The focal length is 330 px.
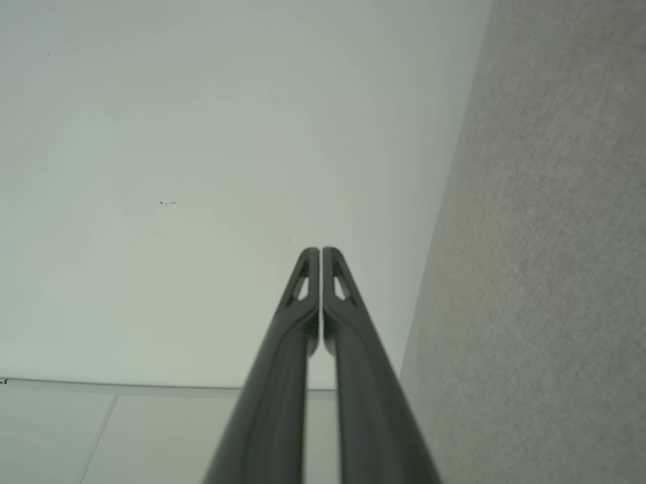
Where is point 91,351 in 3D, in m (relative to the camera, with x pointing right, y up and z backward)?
(-0.734, -0.350, -1.017)

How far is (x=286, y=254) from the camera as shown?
0.758 metres

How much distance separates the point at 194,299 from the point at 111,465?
45.9cm

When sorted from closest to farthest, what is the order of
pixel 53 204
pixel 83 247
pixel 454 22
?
pixel 454 22 → pixel 53 204 → pixel 83 247

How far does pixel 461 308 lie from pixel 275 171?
43.2cm

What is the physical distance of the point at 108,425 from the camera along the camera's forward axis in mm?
880

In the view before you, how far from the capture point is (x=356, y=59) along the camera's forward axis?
1.685 feet

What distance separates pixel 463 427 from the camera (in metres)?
0.330

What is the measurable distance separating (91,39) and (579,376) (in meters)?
0.743

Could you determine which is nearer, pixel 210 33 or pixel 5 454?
pixel 210 33

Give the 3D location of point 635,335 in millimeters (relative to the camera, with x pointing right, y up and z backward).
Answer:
(147, -44, -151)

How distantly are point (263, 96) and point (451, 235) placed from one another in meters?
0.391

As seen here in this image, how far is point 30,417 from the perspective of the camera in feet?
2.855

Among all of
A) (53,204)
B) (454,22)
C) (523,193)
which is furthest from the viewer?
(53,204)

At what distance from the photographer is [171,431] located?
0.891 meters

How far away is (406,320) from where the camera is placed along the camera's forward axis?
0.873 meters

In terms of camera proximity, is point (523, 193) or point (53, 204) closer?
point (523, 193)

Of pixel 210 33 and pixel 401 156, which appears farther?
pixel 401 156

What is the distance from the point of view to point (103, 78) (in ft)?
1.800

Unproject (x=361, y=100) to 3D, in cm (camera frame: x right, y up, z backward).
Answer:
(6.5, 23.9, -55.0)

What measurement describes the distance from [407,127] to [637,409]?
50.9 cm

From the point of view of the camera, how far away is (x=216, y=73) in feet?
1.761

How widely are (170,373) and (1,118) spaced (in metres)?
0.829
